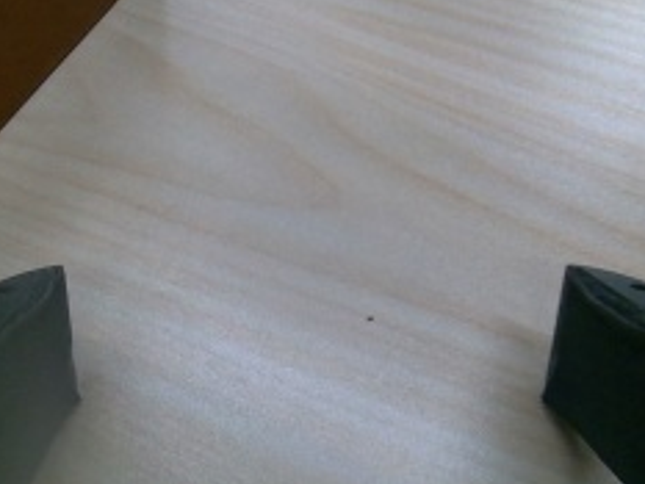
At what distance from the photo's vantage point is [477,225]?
15.6 centimetres

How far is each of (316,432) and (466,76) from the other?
4.57 inches

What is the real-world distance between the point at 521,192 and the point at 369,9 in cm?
8.2

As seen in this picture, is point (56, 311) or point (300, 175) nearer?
point (56, 311)

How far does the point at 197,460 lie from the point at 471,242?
0.274 feet

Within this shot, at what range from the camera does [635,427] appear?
0.280 ft

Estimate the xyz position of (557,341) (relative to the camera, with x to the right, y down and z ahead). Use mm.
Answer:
(37, 16, 101)

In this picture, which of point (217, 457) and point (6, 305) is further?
point (217, 457)

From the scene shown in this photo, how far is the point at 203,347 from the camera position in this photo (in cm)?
13.5

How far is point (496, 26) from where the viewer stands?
0.650ft

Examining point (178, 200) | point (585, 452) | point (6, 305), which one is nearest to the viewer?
point (6, 305)

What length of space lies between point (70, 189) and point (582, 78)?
0.150 meters

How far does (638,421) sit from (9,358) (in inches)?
3.33

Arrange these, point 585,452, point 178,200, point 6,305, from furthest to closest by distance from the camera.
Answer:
point 178,200, point 585,452, point 6,305

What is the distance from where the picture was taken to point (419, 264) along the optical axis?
15.0 cm

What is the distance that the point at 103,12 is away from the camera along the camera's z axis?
19.5cm

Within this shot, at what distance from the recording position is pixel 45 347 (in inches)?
3.39

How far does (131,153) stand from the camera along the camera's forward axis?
16.4 centimetres

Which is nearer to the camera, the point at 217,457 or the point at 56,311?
the point at 56,311

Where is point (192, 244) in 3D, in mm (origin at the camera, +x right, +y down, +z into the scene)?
(-33, 1, 149)

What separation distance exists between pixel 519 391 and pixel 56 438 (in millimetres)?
100

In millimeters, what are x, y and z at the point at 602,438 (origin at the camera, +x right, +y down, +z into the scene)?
(41, 29, 93)

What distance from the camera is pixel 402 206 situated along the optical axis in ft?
0.520
